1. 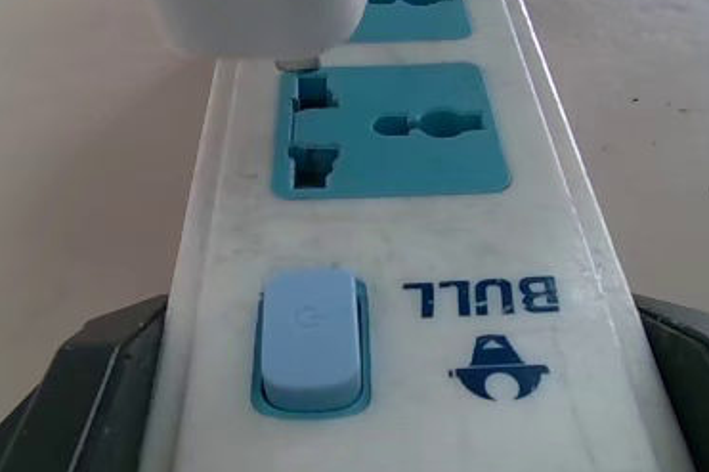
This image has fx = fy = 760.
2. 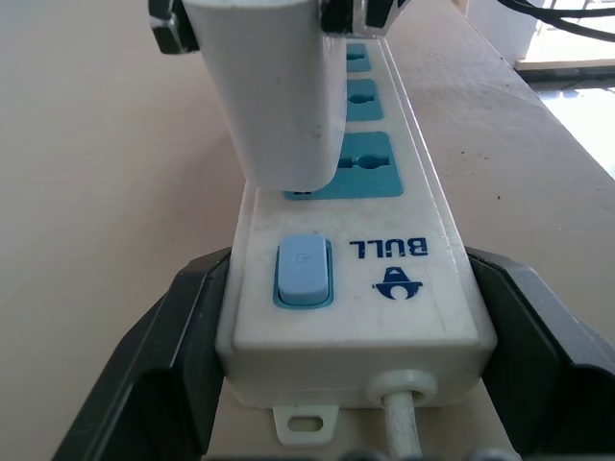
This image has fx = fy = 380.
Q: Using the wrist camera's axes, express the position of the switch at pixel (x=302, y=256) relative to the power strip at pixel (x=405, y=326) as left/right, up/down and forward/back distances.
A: Left by 0.020 m / up by 0.013 m / forward by 0.012 m
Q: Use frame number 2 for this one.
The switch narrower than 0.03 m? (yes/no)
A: Yes
